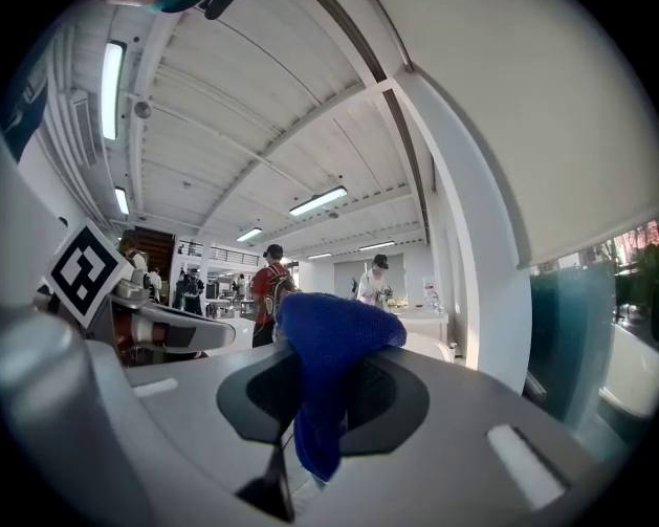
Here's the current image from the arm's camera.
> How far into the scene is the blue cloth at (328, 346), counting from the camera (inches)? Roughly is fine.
I'd say 3 inches.
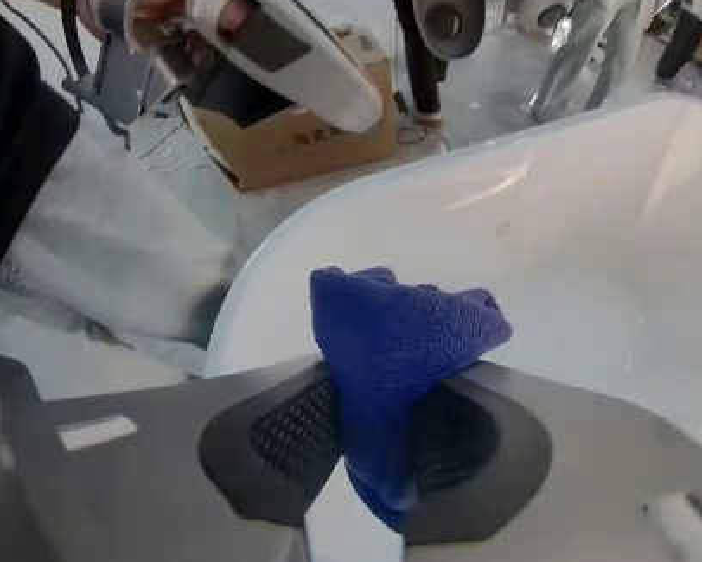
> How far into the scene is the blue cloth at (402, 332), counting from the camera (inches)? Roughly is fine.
I'd say 3 inches.
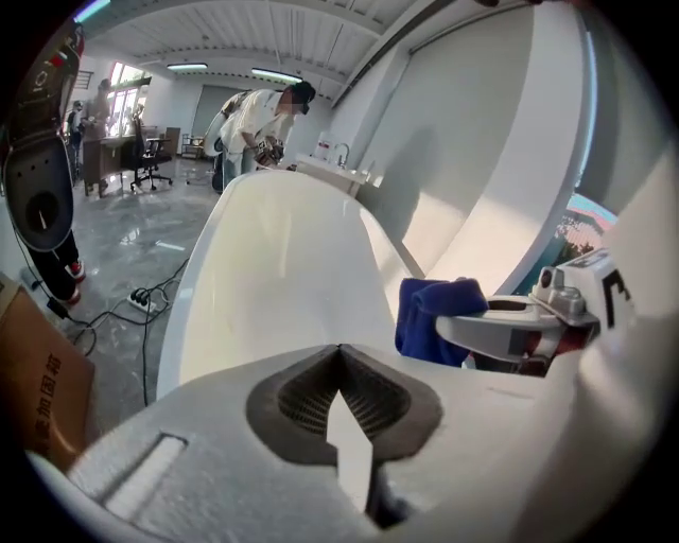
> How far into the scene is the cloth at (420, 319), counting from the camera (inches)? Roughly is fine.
I'd say 5 inches.
